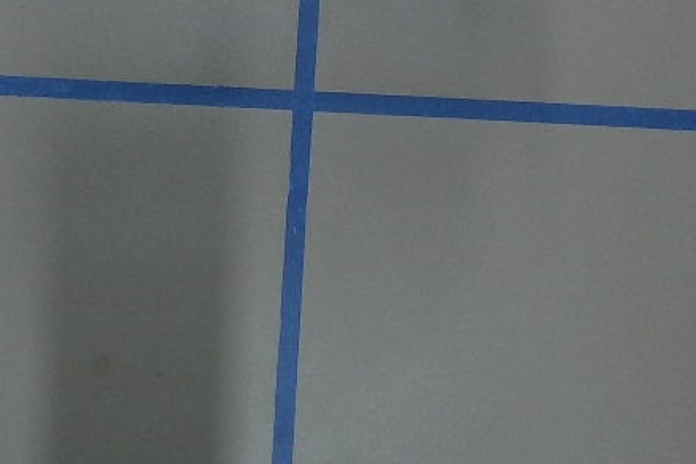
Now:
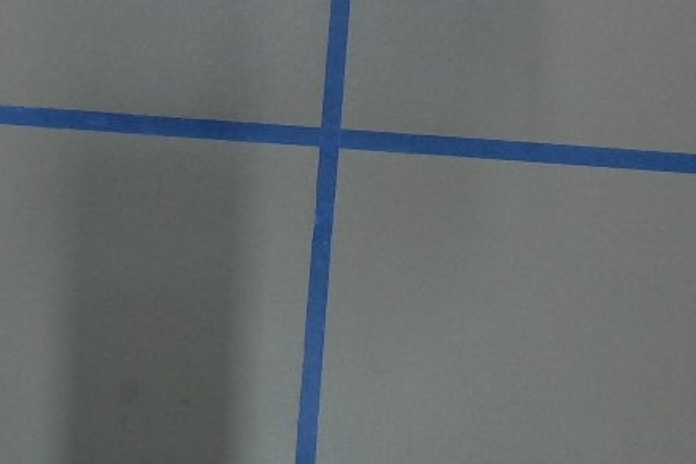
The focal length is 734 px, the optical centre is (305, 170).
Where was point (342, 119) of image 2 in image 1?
[316, 81]
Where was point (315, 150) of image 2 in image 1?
[288, 113]
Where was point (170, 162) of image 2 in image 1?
[139, 129]
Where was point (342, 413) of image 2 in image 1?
[321, 384]
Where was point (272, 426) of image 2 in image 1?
[249, 398]
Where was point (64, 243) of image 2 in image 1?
[32, 215]
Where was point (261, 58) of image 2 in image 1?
[231, 19]
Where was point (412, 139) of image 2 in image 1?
[389, 100]
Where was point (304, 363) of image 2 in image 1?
[281, 333]
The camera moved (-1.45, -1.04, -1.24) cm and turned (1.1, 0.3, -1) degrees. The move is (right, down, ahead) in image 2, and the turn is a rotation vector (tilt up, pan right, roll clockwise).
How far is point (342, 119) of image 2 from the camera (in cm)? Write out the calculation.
In image 1: (316, 81)
Lens distortion: small
Without the rotation = (316, 81) rotated by (-1.1, -0.3, 1) degrees = (314, 95)
Shift in x = 314 - 342 = -28 px
Pixels from centre = 314 - 305 = 9 px
Depth = (focal length * move right - pixels from centre * move ahead) / shift = (734 * (-1.45) - 9 * (-1.24)) / (-28) = (-1064.3 - (-11.16)) / (-28) = -1053.14 / (-28) = 37.6 cm
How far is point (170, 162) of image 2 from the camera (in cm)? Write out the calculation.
In image 1: (139, 129)
Lens distortion: small
Without the rotation = (139, 129) rotated by (-1.1, -0.3, 1) degrees = (136, 140)
Shift in x = 136 - 170 = -34 px
Pixels from centre = 136 - 305 = -169 px
Depth = (focal length * move right - pixels from centre * move ahead) / shift = (734 * (-1.45) - (-169) * (-1.24)) / (-34) = (-1064.3 - 209.56) / (-34) = -1273.86 / (-34) = 37.5 cm
